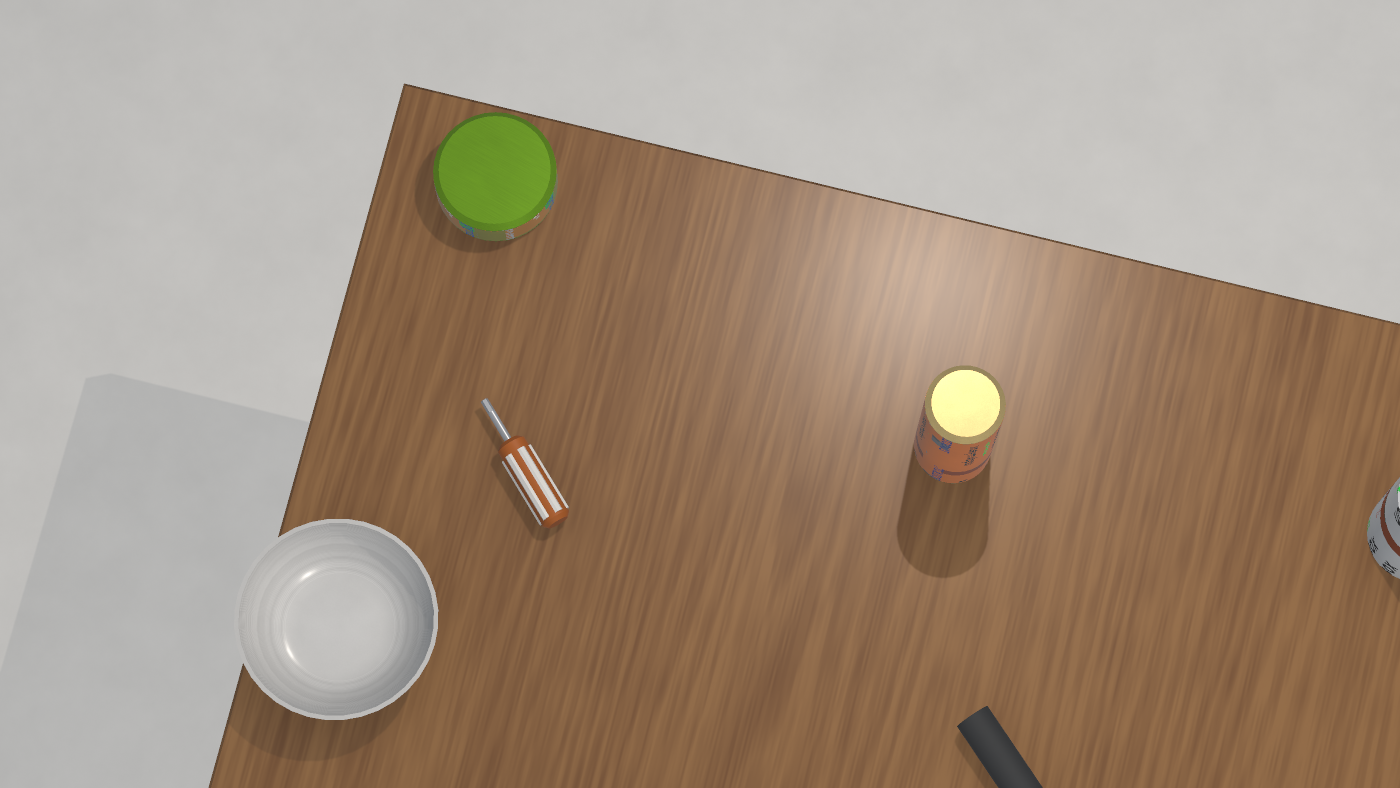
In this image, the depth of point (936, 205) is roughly 3.51 metres.
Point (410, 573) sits 2.76 metres from the camera.
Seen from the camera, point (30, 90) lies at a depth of 3.53 metres.
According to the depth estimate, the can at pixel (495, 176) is 2.81 metres from the camera.
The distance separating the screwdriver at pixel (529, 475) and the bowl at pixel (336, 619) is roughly 0.16 metres.
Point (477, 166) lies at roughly 2.81 metres from the camera.
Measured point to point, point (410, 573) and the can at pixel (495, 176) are 0.28 metres apart.
